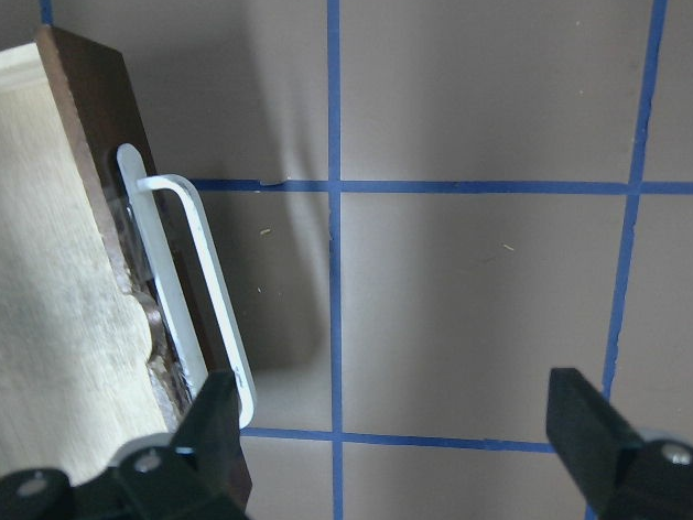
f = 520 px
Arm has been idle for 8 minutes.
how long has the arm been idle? The arm has been idle for 8 minutes.
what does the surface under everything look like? It's a flat grey-brown surface marked with a grid of blue lines.
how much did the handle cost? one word Unknown
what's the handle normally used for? It's normally gripped to pull something open or shut.
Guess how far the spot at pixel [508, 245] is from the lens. 42.2 centimeters
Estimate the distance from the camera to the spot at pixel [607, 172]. 39.8 centimeters
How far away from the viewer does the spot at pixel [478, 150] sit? 40.5 centimeters
